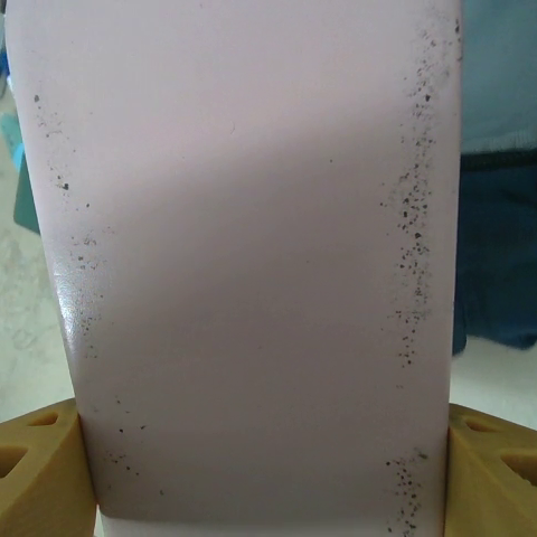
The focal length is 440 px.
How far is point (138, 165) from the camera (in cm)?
6.6
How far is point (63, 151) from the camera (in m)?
0.067
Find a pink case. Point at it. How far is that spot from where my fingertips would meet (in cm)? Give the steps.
Where the fingertips would meet: at (266, 424), depth ≈ 9.4 cm
Pink case: at (244, 224), depth ≈ 6.7 cm
Forward = object depth − fingertip depth = 6.7 − 9.4 = -2.7 cm
Right of the fingertips ≈ -0.4 cm
Down from the fingertips ≈ -4.0 cm
Total distance = √(forward² + right² + down²) = √((-2.7)² + (-0.4)² + (-4.0)²) = 4.8 cm
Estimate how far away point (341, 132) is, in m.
0.063
